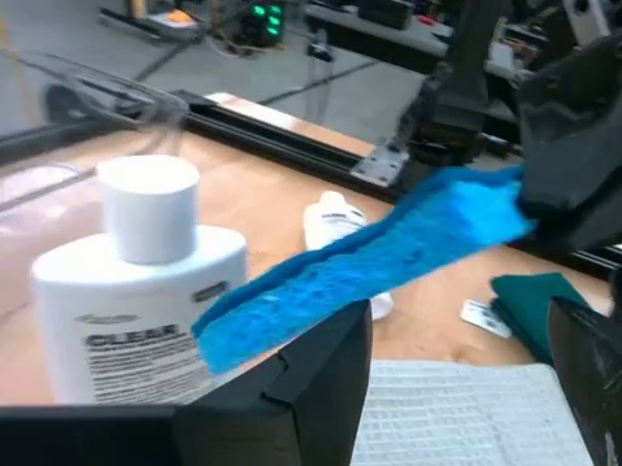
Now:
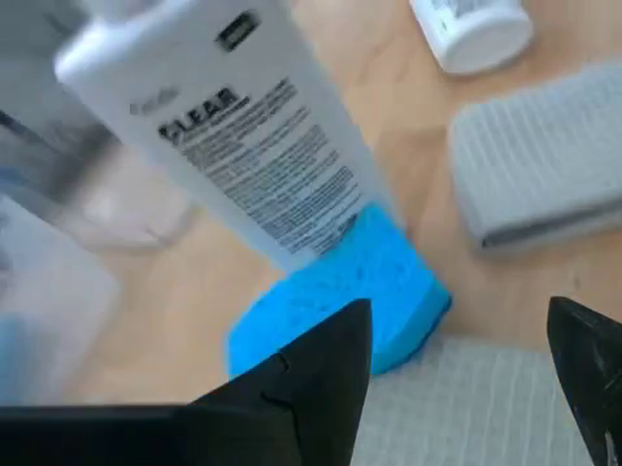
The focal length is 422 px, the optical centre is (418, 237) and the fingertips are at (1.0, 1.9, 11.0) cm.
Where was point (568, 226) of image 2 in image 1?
out of view
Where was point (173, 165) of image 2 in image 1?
[71, 363]
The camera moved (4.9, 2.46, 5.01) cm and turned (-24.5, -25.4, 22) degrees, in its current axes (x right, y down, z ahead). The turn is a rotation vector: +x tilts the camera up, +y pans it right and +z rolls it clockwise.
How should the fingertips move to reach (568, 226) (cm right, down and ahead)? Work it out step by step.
Same point in image 1: out of view, so can't triangulate
Depth by eye ~ 20.1 cm
Right of the camera = (x - centre x) * depth / focal length = (568 - 418) * 20.1 / 422 = 7.1 cm
Down from the camera = (y - centre y) * depth / focal length = (226 - 237) * 20.1 / 422 = -0.5 cm
From the fingertips = (right, down, depth) - fingertips = (7.1, -0.5, 20.1) - (1.0, 1.9, 11.0) = (6.1, -2.4, 9.1) cm
Between the fingers? no
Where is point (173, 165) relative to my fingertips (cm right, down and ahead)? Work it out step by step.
Same point in image 1: (71, 363)
Lens distortion: small
Without the rotation = (71, 363) rotated by (24.5, 25.4, -22) degrees = (344, 235)
Parallax in x = 344 - 173 = 171 px
Pixels from centre = 344 - 418 = -74 px
Depth = (focal length * move right - pixels from centre * move ahead) / parallax = (422 * 4.9 - (-74) * 5.01) / 171 = (2067.8 - (-370.74)) / 171 = 2438.54 / 171 = 14.3 cm
Right of the camera = (x - centre x) * depth / focal length = (173 - 418) * 14.3 / 422 = -8.3 cm
Down from the camera = (y - centre y) * depth / focal length = (165 - 237) * 14.3 / 422 = -2.4 cm
From the fingertips = (right, down, depth) - fingertips = (-8.3, -2.4, 14.3) - (1.0, 1.9, 11.0) = (-9.3, -4.3, 3.3) cm
Between the fingers? no
